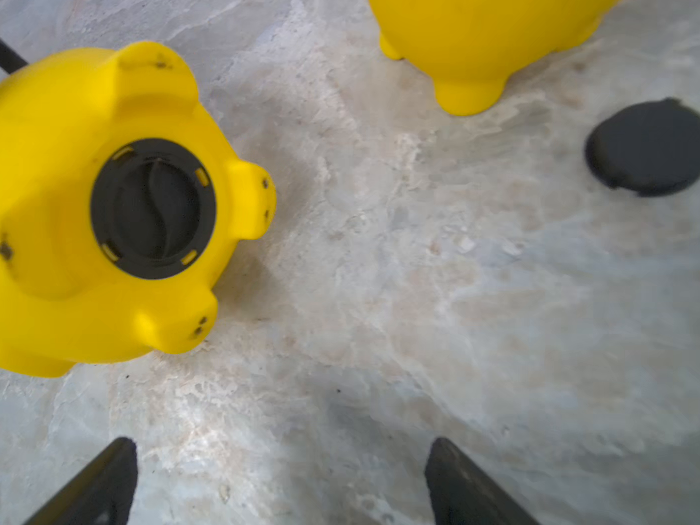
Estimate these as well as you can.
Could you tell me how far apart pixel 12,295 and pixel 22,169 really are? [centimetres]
Approx. 3.3 centimetres
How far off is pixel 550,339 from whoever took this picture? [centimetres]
Approx. 14.0 centimetres
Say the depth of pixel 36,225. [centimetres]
Approx. 7.7 centimetres
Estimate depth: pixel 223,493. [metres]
Approx. 0.134 metres
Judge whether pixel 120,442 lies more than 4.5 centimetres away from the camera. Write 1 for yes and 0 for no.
1
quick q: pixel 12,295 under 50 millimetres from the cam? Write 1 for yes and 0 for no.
0
